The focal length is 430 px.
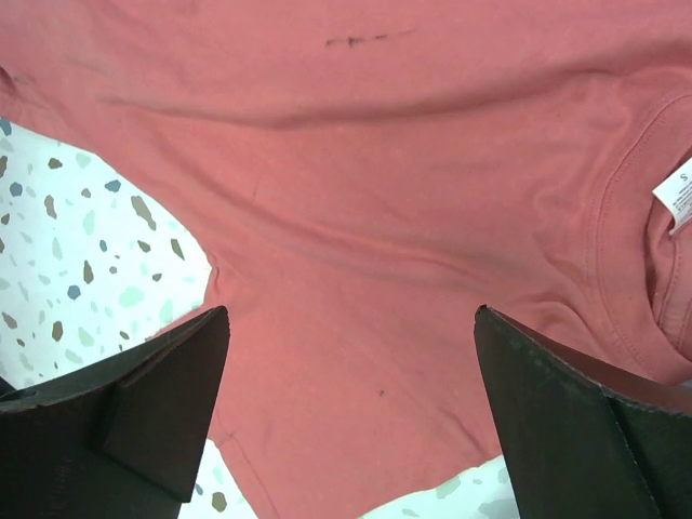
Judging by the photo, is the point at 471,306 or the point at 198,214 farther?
the point at 198,214

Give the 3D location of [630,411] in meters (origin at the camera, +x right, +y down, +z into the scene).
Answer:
(0.043, 0.023, 0.066)

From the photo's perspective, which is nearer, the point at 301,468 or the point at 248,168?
the point at 248,168

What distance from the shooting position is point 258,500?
0.325 meters

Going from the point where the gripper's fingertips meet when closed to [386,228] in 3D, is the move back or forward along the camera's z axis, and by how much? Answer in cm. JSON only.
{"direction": "forward", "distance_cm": 10.5}

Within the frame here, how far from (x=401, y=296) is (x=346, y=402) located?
0.084m

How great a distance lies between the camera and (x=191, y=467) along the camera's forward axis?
115 millimetres

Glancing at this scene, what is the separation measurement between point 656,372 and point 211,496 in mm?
327

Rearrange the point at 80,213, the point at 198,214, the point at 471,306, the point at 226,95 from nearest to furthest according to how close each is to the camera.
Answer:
the point at 471,306 < the point at 226,95 < the point at 198,214 < the point at 80,213

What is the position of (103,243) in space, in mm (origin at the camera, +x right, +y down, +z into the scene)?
(-198, -18, 332)

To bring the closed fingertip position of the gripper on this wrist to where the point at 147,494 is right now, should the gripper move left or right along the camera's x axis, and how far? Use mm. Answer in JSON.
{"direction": "left", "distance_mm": 43}

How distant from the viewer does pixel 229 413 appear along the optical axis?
319mm

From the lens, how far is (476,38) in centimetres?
22.0

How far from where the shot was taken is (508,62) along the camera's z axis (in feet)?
0.712

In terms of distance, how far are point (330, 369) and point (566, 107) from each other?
206 millimetres

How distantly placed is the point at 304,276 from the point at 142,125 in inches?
6.33

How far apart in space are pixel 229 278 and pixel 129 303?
3.94 inches

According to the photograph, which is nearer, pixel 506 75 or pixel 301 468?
pixel 506 75

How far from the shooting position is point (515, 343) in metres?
0.113

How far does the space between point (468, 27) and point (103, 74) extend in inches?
10.05

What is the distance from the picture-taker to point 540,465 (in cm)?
9.8

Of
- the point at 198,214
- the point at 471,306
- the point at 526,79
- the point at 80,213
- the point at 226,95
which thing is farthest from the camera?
the point at 80,213

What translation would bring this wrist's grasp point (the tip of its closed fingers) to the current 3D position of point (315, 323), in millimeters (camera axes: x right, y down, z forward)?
(-25, 20, 132)

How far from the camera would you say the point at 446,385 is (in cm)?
25.9

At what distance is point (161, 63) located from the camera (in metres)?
0.286

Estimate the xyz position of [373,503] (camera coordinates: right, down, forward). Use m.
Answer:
(0.013, 0.164, 0.291)

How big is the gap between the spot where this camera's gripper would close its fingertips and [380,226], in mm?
115
